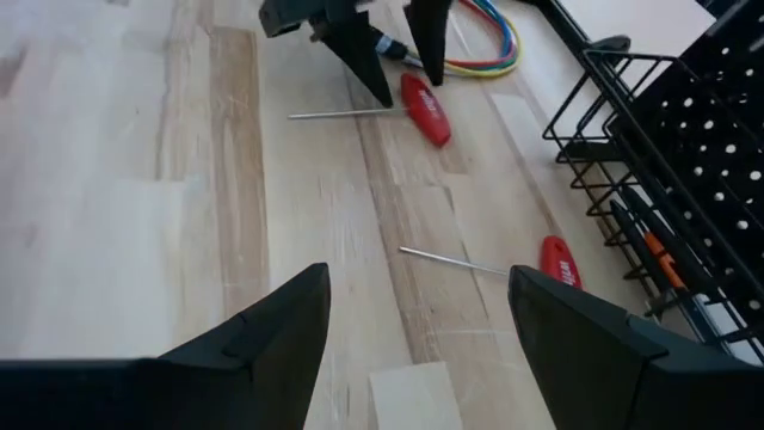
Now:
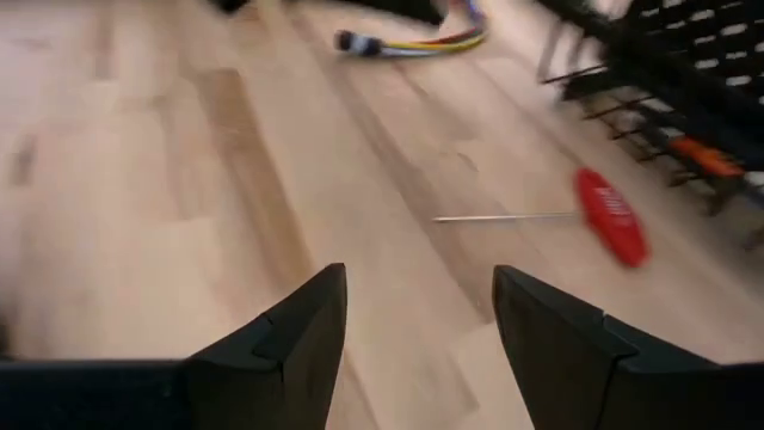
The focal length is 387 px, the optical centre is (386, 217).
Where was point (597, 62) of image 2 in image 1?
[603, 132]
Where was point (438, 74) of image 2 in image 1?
[453, 97]
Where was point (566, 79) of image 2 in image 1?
[570, 140]
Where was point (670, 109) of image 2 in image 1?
[650, 203]
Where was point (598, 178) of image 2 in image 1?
[564, 250]
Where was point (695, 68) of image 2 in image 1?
[692, 173]
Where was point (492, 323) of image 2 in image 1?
[421, 363]
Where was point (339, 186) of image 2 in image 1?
[319, 188]
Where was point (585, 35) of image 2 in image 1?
[600, 98]
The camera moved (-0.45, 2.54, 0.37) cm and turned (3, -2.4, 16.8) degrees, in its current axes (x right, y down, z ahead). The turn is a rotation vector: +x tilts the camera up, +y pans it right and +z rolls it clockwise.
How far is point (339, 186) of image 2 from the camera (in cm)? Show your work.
Match in image 1: (319, 188)
Lens distortion: small
Corrected for the turn = (319, 188) rotated by (-3, 2.4, -16.8) degrees = (333, 226)
Parallax in y = 226 − 186 = 40 px
Pixels from centre = 226 − 217 = 9 px
Depth = (focal length × move down − pixels from centre × move ahead) / parallax = (387 × 2.54 − 9 × 0.37) / 40 = (982.98 − 3.33) / 40 = 979.65 / 40 = 24.5 cm
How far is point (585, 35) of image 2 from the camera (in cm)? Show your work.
Match in image 1: (600, 98)
Lens distortion: small
Corrected for the turn = (600, 98) rotated by (-3, 2.4, -16.8) degrees = (576, 58)
Parallax in y = 58 − 35 = 23 px
Pixels from centre = 58 − 217 = -159 px
Depth = (focal length × move down − pixels from centre × move ahead) / parallax = (387 × 2.54 − (-159) × 0.37) / 23 = (982.98 − (-58.83)) / 23 = 1041.81 / 23 = 45.3 cm
